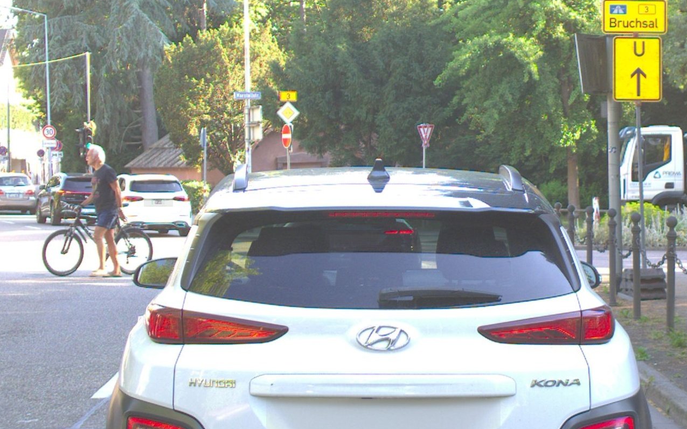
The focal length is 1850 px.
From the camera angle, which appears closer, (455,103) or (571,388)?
(571,388)

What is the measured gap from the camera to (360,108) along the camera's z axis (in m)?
60.4

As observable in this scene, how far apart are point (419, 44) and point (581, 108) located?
18.3 feet

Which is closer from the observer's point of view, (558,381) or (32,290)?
(558,381)

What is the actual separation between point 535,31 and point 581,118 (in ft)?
10.1

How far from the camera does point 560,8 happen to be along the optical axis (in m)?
55.5

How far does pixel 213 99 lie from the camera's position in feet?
216

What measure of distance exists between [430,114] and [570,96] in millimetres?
4697

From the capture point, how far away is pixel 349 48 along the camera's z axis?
60.0m

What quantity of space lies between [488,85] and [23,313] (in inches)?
1578

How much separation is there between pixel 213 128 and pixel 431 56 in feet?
36.4

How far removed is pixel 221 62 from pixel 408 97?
11.2m

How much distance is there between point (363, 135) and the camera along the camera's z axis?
61.4 metres

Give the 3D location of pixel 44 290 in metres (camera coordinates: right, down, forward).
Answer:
(-3.72, 0.95, 23.09)

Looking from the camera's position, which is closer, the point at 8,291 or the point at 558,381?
the point at 558,381

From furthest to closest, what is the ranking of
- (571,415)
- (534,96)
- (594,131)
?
(534,96), (594,131), (571,415)

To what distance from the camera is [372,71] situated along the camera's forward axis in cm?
5942

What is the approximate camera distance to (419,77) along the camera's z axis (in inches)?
2316

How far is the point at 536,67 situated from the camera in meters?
57.2

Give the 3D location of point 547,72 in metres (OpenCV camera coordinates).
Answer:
(6.39, -4.40, 57.63)

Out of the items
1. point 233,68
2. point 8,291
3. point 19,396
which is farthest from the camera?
point 233,68

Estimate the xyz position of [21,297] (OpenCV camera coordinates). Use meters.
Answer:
(-3.82, 0.98, 21.98)

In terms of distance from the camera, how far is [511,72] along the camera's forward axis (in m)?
57.5
